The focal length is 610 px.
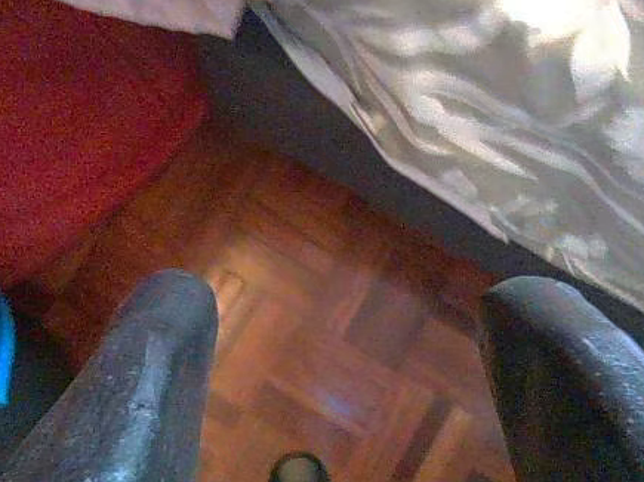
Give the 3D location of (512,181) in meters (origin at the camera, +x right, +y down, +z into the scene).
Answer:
(0.131, -0.041, 0.417)

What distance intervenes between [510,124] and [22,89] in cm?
33.0

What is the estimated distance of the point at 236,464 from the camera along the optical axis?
64.4cm

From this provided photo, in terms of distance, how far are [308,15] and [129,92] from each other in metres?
0.206

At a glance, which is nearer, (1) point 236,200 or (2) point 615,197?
(2) point 615,197

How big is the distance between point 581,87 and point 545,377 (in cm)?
27.8

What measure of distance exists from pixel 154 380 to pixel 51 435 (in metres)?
0.012

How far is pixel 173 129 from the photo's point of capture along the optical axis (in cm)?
60.0

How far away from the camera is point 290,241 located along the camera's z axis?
26.95 inches

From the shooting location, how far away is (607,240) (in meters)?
0.425

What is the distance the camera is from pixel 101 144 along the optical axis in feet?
1.703

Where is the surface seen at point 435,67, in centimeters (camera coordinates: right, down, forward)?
(6.5, -10.1, 35.0)

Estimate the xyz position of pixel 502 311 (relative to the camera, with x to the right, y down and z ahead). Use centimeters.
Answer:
(2.8, 1.1, 9.4)

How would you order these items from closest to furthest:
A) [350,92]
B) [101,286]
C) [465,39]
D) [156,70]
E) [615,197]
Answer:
[465,39] < [615,197] < [350,92] < [156,70] < [101,286]

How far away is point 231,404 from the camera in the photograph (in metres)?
0.654

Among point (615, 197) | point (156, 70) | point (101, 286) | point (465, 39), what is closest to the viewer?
point (465, 39)

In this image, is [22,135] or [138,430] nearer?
[138,430]

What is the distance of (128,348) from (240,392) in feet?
2.003

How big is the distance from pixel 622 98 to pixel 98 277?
555 mm

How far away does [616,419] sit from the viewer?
64 mm

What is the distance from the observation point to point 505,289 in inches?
3.80

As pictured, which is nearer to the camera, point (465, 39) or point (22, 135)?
point (465, 39)

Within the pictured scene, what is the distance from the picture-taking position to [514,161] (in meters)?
0.396
